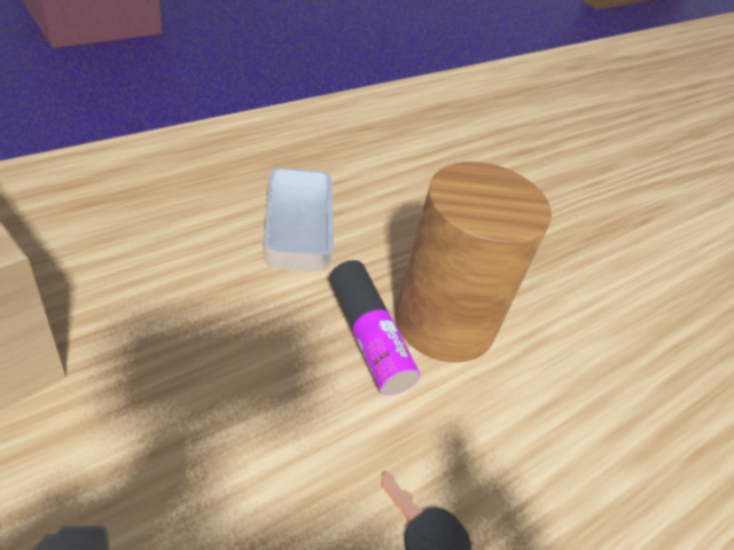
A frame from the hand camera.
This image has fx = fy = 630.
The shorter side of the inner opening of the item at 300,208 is 3.0 cm.
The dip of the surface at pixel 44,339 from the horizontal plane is 90°.
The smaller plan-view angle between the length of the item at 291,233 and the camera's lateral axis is 87°.
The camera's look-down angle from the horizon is 45°.
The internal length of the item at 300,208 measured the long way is 6.3 cm.
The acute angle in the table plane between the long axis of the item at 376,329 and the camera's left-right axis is 68°.
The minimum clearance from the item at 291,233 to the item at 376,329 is 1.1 cm.
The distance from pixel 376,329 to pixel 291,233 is 8.4 cm.
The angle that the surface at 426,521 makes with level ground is 0°.
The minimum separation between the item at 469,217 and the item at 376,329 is 0.6 cm.
